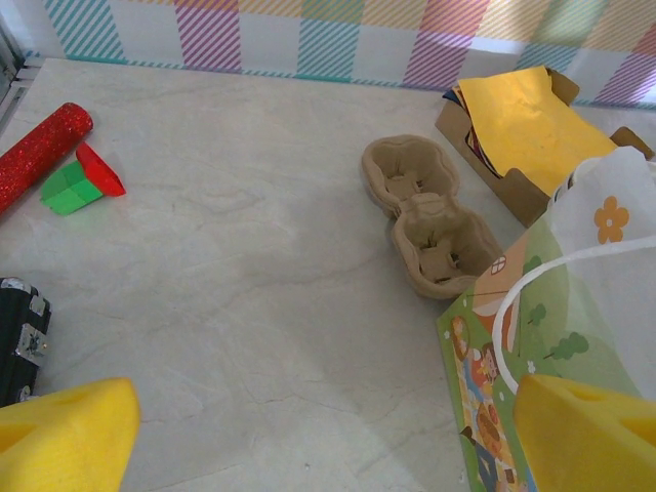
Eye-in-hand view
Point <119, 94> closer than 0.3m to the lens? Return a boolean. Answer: false
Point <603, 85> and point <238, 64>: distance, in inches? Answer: 24.3in
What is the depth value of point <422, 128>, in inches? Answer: 23.4in
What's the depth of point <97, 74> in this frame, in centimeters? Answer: 57.5cm
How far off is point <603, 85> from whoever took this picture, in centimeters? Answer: 68.3cm
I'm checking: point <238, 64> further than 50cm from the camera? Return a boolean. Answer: true
